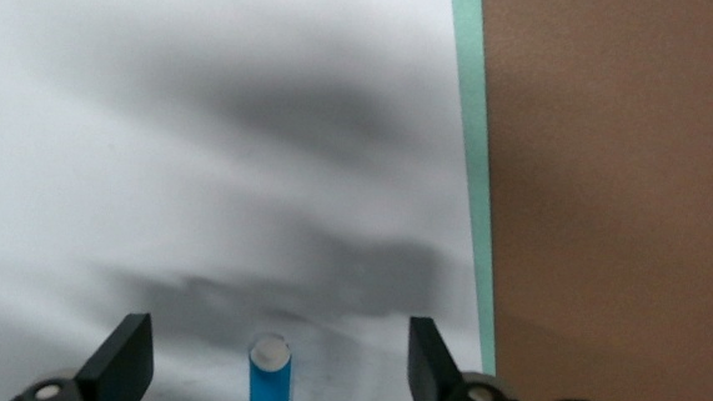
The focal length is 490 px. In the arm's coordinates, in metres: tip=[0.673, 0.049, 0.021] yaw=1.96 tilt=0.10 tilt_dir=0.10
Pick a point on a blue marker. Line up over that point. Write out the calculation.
Blue marker: at (270, 354)
Spot straight below the gripper: (289, 300)
Offset right in the image ≈ -0.007 m
Offset up in the image ≈ -0.020 m
Image right, in the arm's axes = (cos(yaw), sin(yaw)) = (cos(1.96), sin(1.96)) = (-0.379, 0.925)
Image up, in the arm's axes = (-sin(yaw), cos(yaw)) = (-0.925, -0.379)
Move = offset right × image right + offset up × image up = -0.007 × (-0.379, 0.925) + (-0.020) × (-0.925, -0.379) = (0.021, 0.001) m
Goal = tip + move = (0.673, 0.049) + (0.021, 0.001) = (0.694, 0.050) m
Distance to move = √(0.021² + 0.001²) = 0.021 m
Lined up to begin with (within 0.02 m)? 0.021 ≥ 0.02, so no
